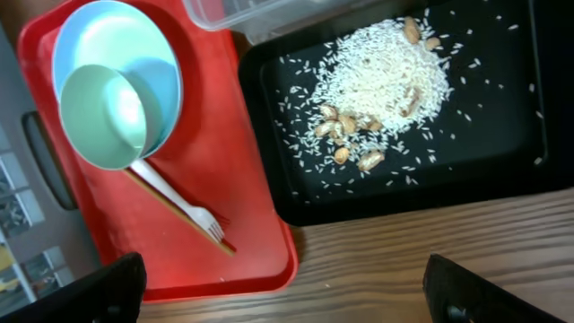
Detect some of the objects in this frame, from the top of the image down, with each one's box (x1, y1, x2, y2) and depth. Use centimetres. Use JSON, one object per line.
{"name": "red plastic tray", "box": [18, 0, 298, 302], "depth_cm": 35.7}
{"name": "black baking tray", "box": [239, 0, 574, 226], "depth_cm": 27.0}
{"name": "light blue bowl", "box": [52, 1, 183, 157], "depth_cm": 34.3}
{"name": "white rice pile", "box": [311, 20, 453, 135], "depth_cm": 27.9}
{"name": "green cup", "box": [59, 65, 162, 170], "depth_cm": 37.8}
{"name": "white plastic fork", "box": [130, 159, 224, 243], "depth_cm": 37.3}
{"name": "wooden chopstick", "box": [124, 170, 235, 256], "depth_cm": 38.2}

